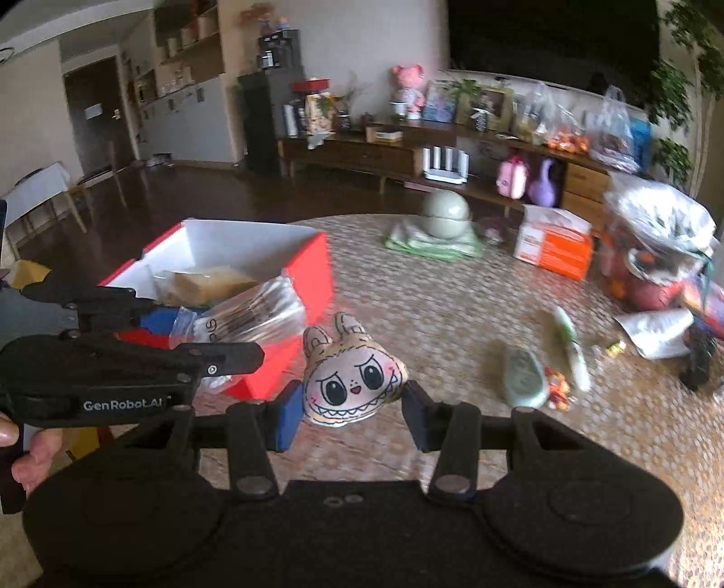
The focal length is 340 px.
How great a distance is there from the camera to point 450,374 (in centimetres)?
37.2

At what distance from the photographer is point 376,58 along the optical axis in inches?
71.98

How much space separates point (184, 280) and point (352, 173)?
2.258 meters

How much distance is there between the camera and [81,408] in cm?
9.2

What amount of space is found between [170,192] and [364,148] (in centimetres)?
199.6

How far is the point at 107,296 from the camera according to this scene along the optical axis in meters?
0.171

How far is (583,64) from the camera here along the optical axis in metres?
1.046

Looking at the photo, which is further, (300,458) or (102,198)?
(102,198)

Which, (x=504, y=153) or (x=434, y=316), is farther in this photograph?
(x=504, y=153)

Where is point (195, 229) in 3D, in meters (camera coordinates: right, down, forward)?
(-0.271, -0.135, 0.518)

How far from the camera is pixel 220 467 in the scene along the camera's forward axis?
0.295m

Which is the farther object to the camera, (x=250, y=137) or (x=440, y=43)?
(x=250, y=137)

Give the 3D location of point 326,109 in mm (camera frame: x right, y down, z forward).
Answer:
(-209, -1466, 2170)

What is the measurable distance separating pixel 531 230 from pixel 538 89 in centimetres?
129.2

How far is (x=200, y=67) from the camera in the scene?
106.61 inches

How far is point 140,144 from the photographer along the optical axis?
4.080 meters

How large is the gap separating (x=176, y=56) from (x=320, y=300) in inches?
165.06
